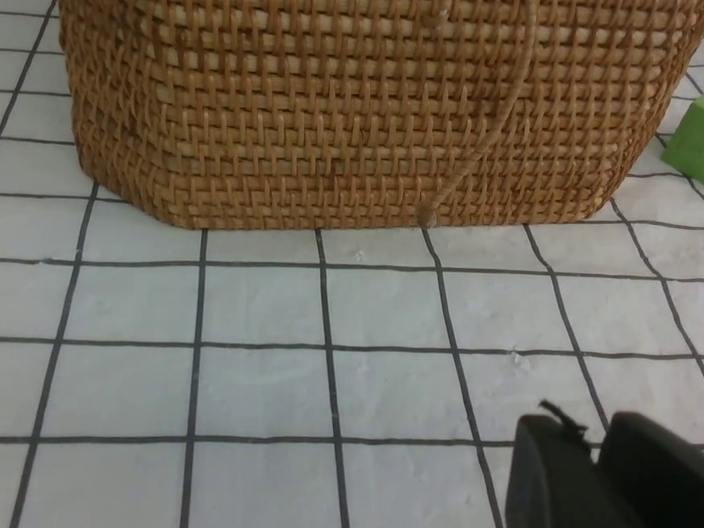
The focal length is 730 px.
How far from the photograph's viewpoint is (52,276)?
0.27m

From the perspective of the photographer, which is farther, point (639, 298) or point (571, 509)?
point (639, 298)

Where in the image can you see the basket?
(376, 106)

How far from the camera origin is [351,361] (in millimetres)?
255

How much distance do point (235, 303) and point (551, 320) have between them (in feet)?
0.39

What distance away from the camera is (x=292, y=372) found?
0.814 feet

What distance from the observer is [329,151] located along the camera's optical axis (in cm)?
27.8

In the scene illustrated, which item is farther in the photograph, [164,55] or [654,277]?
[654,277]

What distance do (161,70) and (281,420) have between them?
0.12 metres

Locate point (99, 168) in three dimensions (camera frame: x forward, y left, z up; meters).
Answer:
(0.299, 0.105, 0.040)

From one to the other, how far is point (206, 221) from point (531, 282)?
13.3 cm

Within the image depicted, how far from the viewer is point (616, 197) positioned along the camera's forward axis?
1.155 feet

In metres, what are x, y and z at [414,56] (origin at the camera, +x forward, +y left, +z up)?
(0.257, -0.021, 0.072)

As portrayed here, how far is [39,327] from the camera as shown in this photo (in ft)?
0.81

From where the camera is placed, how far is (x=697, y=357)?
0.28 metres

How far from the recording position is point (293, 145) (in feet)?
0.90

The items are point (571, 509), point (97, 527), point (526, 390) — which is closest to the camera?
point (571, 509)

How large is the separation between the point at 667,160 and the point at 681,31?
0.11 meters
